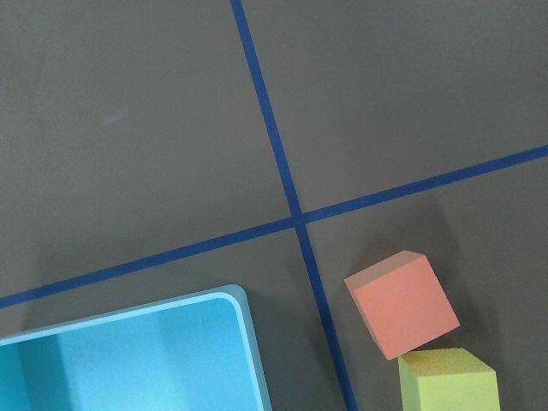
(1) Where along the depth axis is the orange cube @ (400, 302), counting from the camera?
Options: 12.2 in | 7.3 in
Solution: 12.2 in
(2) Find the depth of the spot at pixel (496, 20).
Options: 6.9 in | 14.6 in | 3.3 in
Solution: 14.6 in
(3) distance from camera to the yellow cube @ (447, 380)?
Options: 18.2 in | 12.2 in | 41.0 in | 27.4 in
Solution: 12.2 in
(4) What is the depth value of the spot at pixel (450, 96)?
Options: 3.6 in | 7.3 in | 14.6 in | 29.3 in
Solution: 14.6 in
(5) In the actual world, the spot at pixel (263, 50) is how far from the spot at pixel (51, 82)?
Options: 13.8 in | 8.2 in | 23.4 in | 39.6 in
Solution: 8.2 in
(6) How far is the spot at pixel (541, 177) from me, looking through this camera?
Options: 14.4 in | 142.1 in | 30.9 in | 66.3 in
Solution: 14.4 in
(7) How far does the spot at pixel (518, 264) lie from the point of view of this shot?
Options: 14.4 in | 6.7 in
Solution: 14.4 in
